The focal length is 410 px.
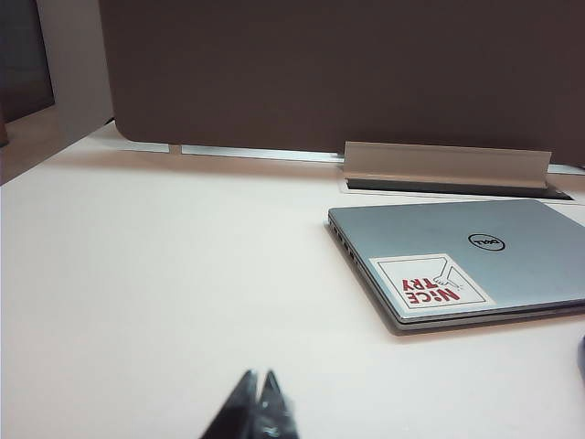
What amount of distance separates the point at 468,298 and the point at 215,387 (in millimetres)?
240

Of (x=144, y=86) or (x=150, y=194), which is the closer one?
(x=150, y=194)

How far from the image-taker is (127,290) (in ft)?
1.343

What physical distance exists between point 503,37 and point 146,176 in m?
0.638

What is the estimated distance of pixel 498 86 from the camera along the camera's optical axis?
0.729 meters

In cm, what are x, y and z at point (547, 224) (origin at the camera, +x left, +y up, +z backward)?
(-32.6, -0.5, -54.9)

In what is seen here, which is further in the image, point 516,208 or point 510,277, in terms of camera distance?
point 516,208

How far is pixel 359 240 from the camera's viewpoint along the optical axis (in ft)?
1.570

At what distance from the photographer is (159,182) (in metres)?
0.680

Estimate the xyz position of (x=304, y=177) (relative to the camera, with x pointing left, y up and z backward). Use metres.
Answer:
(-0.008, 0.076, -0.734)

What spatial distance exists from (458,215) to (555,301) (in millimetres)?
189

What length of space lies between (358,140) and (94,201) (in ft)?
1.518

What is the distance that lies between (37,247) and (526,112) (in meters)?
0.788

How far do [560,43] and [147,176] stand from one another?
2.382 ft

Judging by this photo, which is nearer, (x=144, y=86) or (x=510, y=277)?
(x=510, y=277)

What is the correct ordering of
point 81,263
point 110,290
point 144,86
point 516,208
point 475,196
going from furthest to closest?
point 144,86 → point 475,196 → point 516,208 → point 81,263 → point 110,290

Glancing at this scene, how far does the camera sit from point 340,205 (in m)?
0.628

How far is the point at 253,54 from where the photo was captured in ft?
2.359

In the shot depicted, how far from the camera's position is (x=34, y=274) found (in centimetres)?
42.8

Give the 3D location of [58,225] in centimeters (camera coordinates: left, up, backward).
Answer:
(30.6, -0.6, -53.0)

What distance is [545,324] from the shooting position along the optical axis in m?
0.389

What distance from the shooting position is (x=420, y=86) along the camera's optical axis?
2.404 feet

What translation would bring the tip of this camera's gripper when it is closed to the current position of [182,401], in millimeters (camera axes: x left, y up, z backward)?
(74, -89, -199)

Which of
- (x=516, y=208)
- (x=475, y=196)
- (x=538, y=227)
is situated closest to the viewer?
(x=538, y=227)

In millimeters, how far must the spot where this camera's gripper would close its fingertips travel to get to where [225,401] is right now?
224

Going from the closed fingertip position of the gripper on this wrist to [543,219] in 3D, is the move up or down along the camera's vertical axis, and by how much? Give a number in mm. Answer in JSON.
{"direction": "up", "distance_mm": 40}

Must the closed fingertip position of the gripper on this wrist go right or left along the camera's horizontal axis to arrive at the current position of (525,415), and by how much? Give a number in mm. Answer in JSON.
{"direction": "right", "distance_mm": 169}
